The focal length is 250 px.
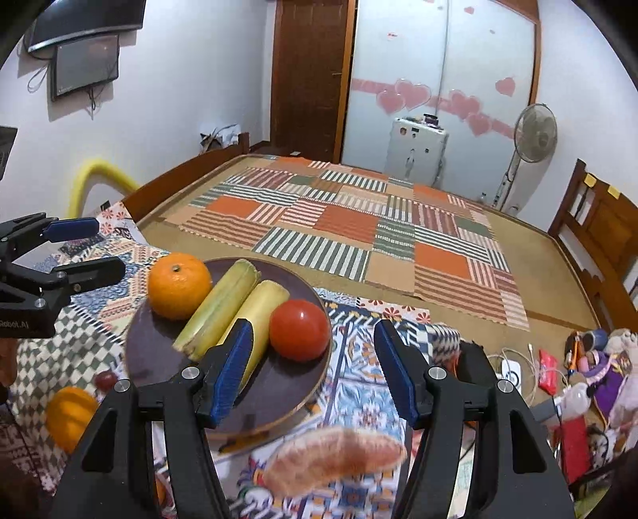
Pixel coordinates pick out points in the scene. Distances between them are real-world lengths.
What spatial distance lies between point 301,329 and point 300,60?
2.78 m

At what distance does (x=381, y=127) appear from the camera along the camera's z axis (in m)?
1.68

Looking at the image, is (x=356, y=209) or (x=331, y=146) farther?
(x=331, y=146)

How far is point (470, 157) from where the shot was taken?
1528 mm

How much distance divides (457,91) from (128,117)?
2213mm

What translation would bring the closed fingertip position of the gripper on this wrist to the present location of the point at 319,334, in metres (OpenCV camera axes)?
(0.005, 0.015, 0.048)

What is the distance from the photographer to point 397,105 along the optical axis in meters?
1.52

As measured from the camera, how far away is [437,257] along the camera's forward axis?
0.65 m

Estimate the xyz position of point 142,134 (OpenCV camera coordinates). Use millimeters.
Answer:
(-1040, -800, 1092)

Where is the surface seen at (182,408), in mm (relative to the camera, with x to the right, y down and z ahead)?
(-35, 38, 51)

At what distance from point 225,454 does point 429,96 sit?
2105 mm

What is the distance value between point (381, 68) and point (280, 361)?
2.03 meters

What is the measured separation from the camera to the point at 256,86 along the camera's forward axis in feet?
6.82

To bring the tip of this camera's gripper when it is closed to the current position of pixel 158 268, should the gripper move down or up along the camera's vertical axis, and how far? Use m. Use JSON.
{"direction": "up", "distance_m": 0.033}

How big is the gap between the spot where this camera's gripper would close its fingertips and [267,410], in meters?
0.08

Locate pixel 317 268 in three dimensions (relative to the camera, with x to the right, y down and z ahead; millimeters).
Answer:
(12, 7, 590)

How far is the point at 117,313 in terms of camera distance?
8.84 inches

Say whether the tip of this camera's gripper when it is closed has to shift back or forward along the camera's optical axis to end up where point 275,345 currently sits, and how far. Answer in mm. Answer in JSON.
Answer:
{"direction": "forward", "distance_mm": 53}

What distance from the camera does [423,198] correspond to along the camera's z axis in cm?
96.8

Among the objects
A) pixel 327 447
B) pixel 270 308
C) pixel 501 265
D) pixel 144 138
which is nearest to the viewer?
pixel 327 447

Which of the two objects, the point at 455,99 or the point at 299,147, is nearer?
the point at 455,99

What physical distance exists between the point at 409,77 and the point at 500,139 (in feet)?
2.82

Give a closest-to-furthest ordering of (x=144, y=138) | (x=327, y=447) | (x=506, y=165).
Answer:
(x=327, y=447), (x=144, y=138), (x=506, y=165)

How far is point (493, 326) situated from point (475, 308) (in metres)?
0.07

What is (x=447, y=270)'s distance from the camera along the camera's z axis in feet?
2.02

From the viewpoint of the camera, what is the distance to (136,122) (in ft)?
3.28

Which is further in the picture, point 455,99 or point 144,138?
point 455,99
